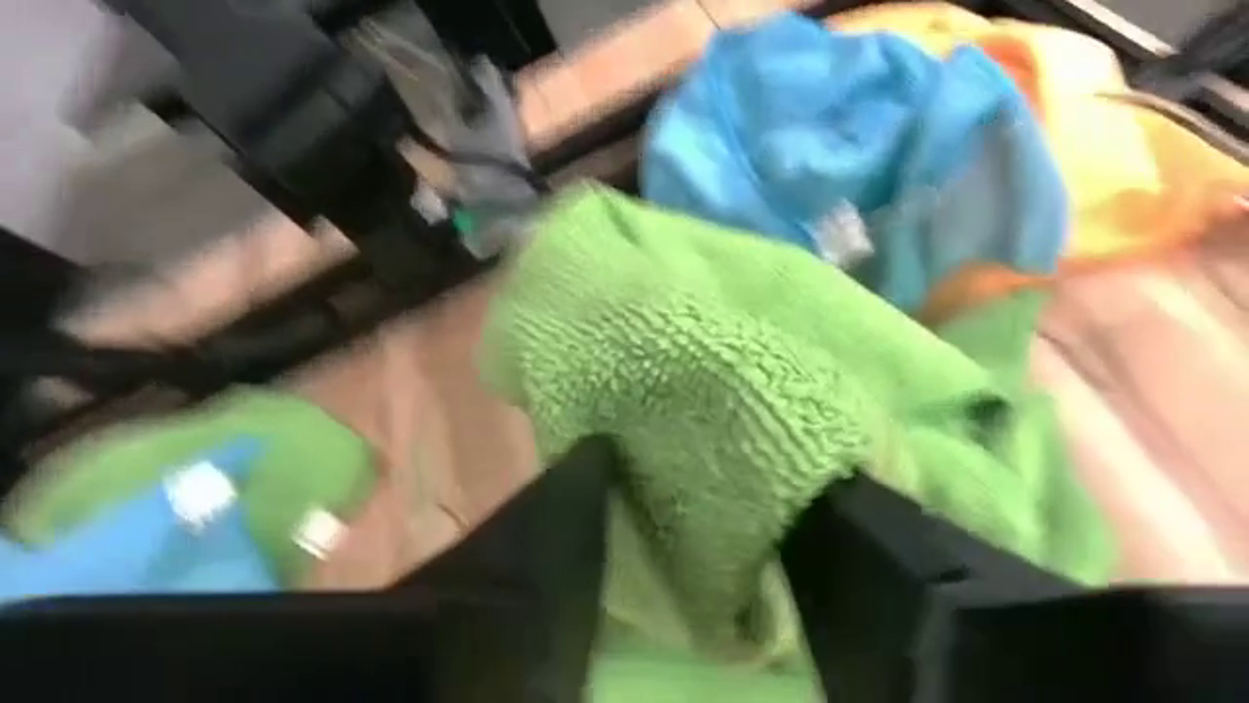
To grasp the small white tag near column 844, row 243, the gripper must open about 2 cm.
Out of the small white tag near column 844, row 243 and the green towel near column 684, row 338, the one further from the camera is the small white tag.
